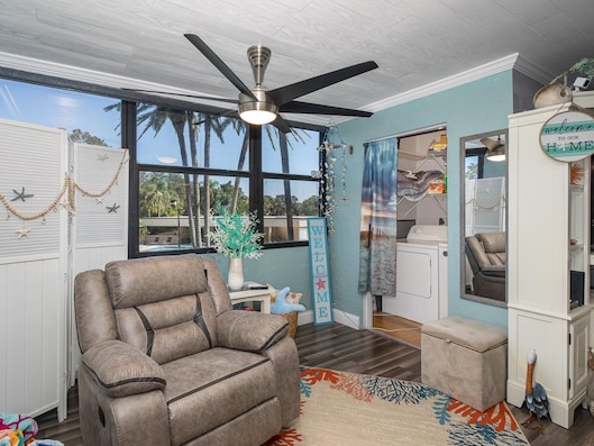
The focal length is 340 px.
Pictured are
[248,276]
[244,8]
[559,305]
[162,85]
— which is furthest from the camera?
[248,276]

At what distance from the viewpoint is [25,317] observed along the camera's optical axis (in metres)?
2.06

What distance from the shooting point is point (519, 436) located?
219cm

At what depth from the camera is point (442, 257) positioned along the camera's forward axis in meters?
3.99

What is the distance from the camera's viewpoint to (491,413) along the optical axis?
7.97 feet

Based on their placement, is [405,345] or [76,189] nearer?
[76,189]

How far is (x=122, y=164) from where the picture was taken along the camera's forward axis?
9.42 feet

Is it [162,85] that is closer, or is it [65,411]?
[65,411]

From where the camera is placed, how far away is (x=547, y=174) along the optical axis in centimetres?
241

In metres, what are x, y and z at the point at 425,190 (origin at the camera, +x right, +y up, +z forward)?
(1.71, 0.44, 4.79)

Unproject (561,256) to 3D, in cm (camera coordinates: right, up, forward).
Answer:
(170, -22, 235)

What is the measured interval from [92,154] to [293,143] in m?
2.31

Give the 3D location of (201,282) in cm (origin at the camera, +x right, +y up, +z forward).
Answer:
(-69, -43, 243)

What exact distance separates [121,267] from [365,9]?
2149mm

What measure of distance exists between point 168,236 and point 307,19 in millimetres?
2264

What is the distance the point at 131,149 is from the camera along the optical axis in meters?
3.08

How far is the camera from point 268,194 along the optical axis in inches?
159

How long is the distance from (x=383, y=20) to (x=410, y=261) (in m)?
2.87

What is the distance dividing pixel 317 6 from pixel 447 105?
174 cm

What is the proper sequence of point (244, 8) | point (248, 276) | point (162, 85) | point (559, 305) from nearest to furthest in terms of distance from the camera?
point (244, 8)
point (559, 305)
point (162, 85)
point (248, 276)

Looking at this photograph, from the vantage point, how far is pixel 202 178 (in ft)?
11.5

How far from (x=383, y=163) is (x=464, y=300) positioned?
5.24 ft

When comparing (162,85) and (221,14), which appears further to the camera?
(162,85)
